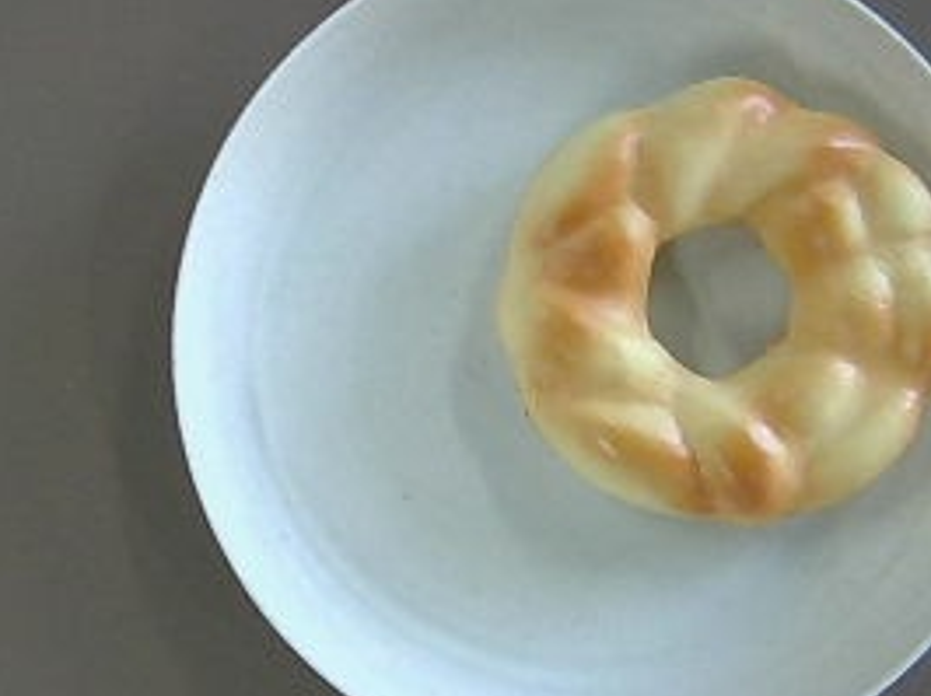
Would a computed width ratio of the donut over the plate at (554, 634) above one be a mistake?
yes

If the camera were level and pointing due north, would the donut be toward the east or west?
east

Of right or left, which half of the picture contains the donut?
right

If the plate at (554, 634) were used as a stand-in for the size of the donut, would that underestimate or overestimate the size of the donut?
overestimate

